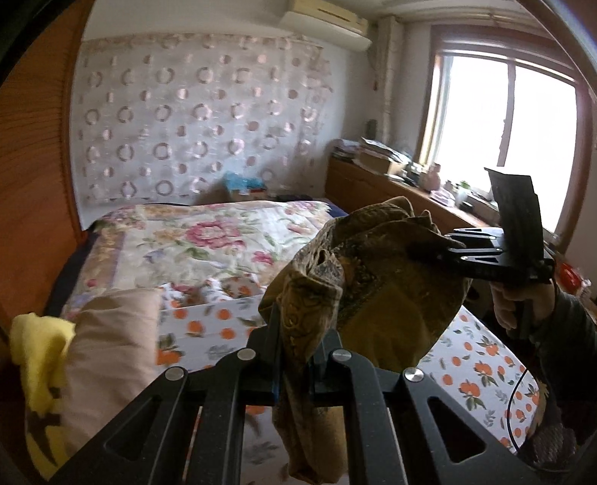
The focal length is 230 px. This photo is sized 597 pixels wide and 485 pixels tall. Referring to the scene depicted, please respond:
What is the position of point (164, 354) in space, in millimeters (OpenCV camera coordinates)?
(-161, 133, 229)

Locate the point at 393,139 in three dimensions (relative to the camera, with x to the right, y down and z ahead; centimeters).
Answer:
(90.0, -99.0, 198.2)

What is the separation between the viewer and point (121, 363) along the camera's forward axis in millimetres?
171

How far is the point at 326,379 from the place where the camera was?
0.070 meters

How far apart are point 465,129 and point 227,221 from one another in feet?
6.341

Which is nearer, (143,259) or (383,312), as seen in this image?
(383,312)

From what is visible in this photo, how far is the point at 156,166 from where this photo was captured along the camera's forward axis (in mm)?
1571

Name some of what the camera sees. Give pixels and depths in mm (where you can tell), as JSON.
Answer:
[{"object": "orange-print sheet", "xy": [483, 362], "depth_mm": 273}, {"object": "beige pillow", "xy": [110, 339], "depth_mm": 183}, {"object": "yellow fabric", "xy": [37, 350]}, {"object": "bed", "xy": [209, 240], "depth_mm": 963}, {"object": "olive patterned cloth", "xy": [396, 301], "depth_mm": 148}]

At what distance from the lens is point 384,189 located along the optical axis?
1754mm

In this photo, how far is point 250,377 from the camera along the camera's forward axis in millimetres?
69

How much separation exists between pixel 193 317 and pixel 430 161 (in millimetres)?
2159

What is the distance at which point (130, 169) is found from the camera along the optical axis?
146.3cm

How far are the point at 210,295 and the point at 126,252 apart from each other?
47.7 centimetres

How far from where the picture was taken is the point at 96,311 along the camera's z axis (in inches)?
7.75

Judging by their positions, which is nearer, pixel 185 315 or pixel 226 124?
pixel 185 315

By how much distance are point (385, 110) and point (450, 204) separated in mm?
1104

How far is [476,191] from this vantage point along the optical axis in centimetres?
145.7

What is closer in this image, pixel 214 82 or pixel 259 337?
pixel 259 337
